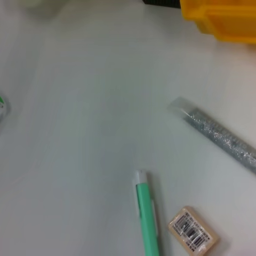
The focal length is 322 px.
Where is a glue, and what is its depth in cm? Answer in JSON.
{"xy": [235, 146], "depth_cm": 22.7}
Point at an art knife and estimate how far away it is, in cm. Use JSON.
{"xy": [147, 218], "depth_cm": 24.4}
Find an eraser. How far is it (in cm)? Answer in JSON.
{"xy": [192, 235], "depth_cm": 22.7}
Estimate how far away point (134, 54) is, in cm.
30.1
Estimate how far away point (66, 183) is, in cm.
30.3
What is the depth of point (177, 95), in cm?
27.0
